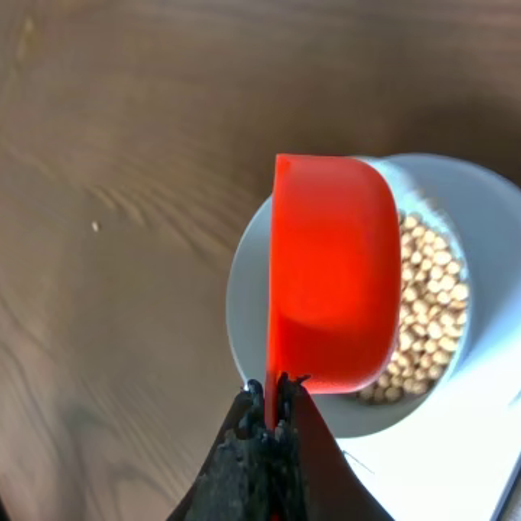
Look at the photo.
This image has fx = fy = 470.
[request] If a crop mistakenly cut the part of the white scale seen at [434, 450] out of the photo, which half was removed, right or left?
[reply] right
[request] If the camera turned away from the white scale seen at [434, 450] by mistake, from which edge of the view would the white scale seen at [434, 450] leave, right or left?
[reply] right
